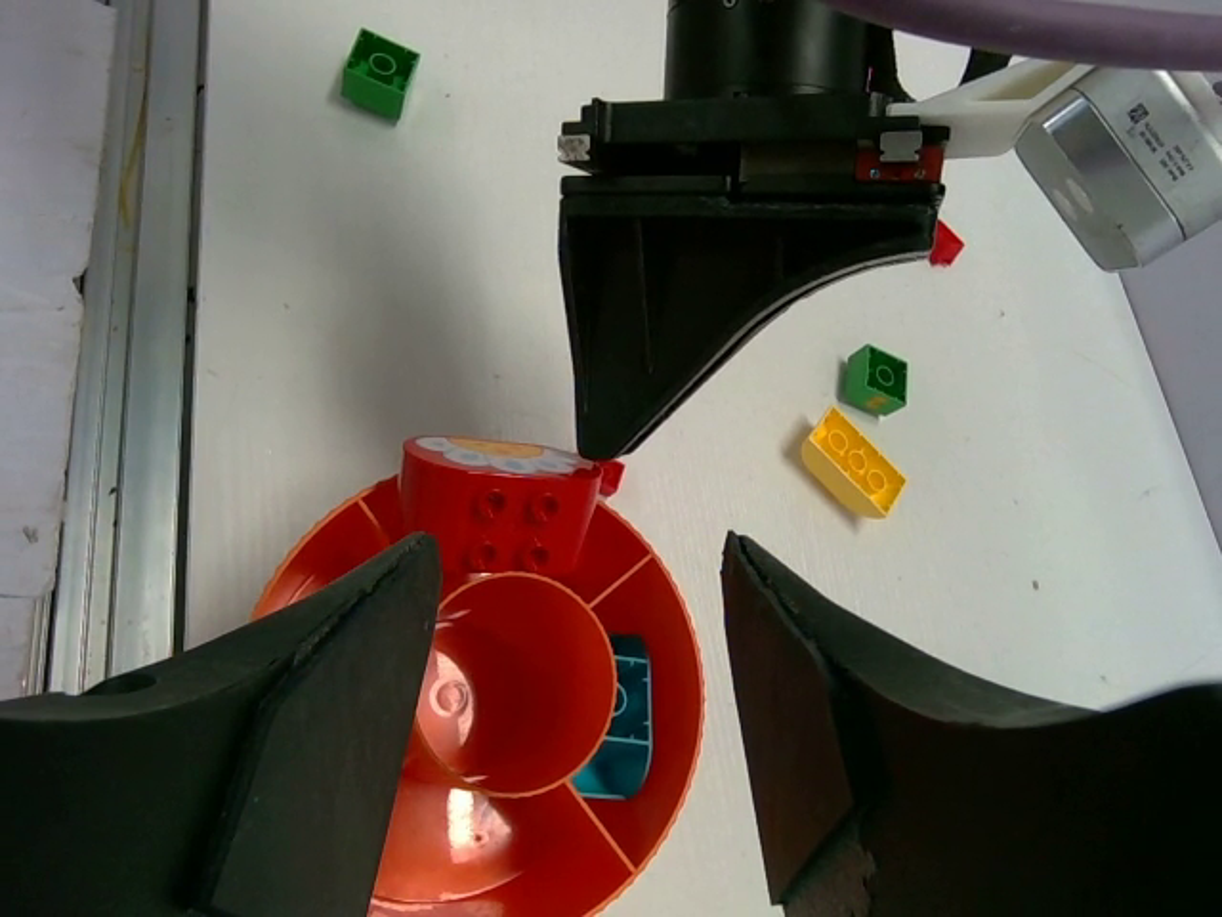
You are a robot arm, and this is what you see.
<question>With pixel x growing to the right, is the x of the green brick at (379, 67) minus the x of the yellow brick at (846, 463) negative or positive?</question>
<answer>negative</answer>
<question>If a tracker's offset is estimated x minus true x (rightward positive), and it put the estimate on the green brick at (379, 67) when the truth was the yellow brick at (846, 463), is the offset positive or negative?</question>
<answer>negative</answer>
